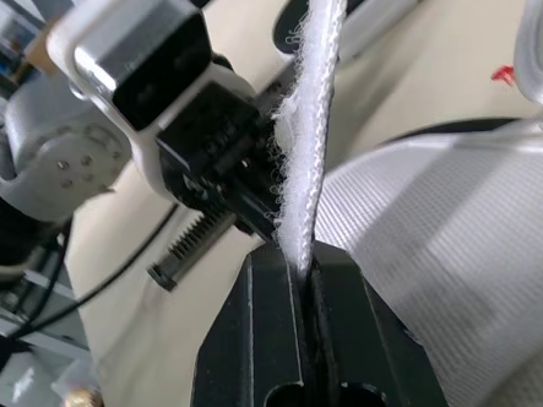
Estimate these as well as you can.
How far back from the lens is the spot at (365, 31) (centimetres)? about 29.7 centimetres
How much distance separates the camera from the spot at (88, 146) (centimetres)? about 22.5 centimetres
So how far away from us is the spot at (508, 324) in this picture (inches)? about 3.7 inches
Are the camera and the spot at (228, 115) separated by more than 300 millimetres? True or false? false
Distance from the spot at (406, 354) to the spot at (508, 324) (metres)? about 0.041 metres
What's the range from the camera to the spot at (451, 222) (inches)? about 4.8 inches
